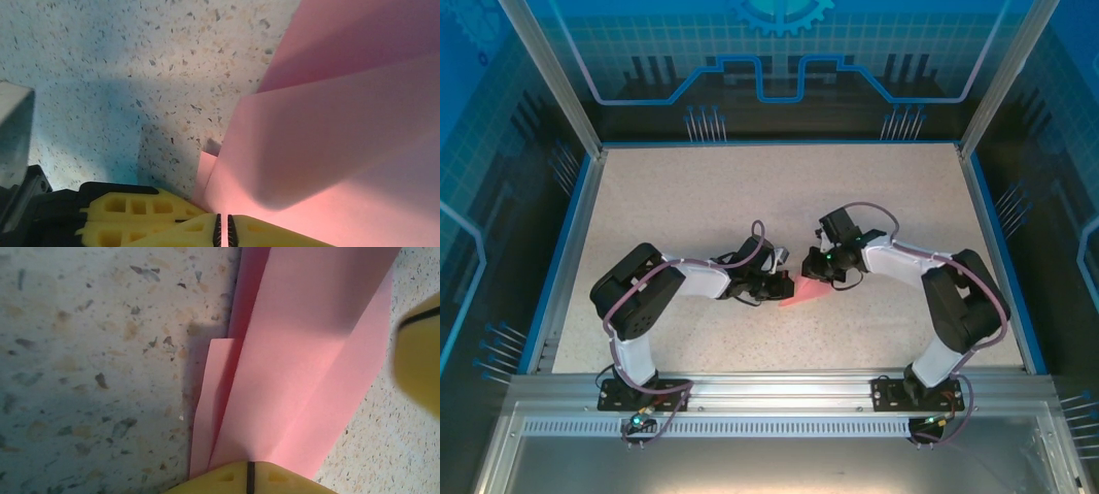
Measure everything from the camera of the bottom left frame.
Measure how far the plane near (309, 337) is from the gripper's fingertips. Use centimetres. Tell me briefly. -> 4.7 cm, roughly.
